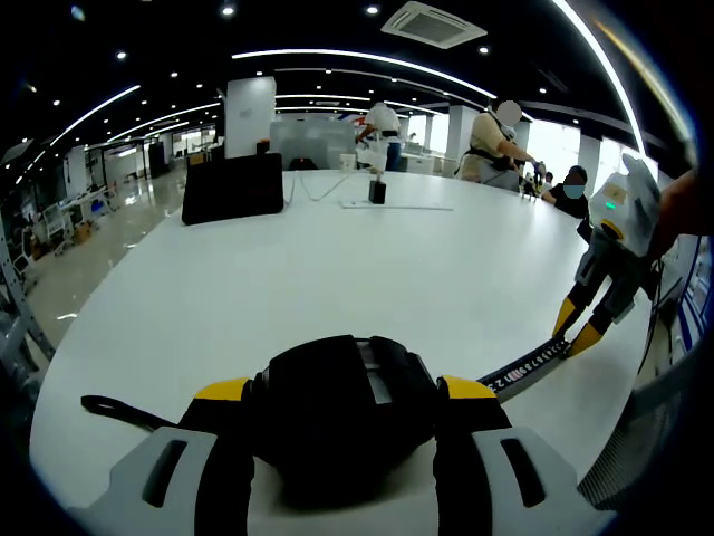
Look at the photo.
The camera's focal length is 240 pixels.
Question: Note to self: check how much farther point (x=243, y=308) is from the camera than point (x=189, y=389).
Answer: 0.090 m.

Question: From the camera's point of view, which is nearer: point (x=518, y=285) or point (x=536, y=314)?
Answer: Point (x=536, y=314).

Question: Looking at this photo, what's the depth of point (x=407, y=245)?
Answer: 0.383 m.

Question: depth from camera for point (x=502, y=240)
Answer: 0.453 m.

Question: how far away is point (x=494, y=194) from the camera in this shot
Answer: 1.013 m.

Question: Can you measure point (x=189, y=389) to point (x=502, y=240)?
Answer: 0.590 m.

